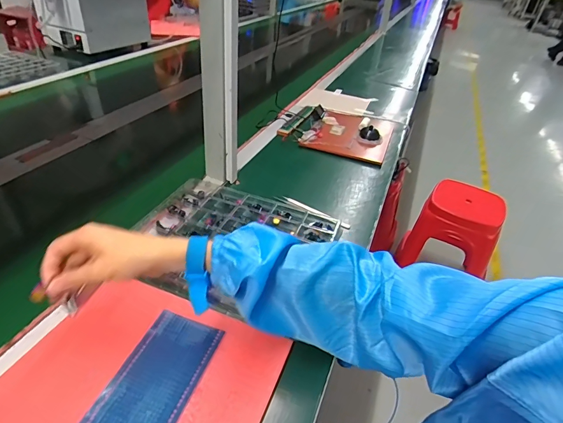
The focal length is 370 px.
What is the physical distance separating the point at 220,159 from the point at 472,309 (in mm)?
533

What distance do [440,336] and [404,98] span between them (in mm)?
1020

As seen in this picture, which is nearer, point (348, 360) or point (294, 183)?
point (348, 360)

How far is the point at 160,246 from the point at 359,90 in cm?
110.3

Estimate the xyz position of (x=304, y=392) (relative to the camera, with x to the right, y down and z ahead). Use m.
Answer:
(0.025, 0.198, 0.400)

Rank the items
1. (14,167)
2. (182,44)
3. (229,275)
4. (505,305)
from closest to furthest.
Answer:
(505,305) → (229,275) → (14,167) → (182,44)

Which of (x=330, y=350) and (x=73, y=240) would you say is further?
(x=330, y=350)

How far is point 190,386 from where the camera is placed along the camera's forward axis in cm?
38.5

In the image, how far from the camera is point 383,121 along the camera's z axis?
1.034 m

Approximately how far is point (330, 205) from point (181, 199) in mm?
277

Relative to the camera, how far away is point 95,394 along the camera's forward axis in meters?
0.403

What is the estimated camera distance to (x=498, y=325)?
0.859 feet

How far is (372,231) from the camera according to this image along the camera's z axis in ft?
2.115

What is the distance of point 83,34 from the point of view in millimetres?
1302

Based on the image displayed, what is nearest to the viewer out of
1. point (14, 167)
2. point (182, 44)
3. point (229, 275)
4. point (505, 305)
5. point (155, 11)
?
point (505, 305)

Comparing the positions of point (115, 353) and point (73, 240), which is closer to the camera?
point (73, 240)

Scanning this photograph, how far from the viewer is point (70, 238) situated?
368 mm

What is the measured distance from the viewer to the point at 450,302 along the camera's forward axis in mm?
292

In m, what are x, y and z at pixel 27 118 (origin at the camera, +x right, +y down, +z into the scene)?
(-0.934, -0.343, 1.349)

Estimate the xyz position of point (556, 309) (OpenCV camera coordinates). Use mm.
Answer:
(178, 63, 238)

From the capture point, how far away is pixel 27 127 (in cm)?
136.4

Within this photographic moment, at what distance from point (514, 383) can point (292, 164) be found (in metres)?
0.615

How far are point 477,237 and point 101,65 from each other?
4.945 ft
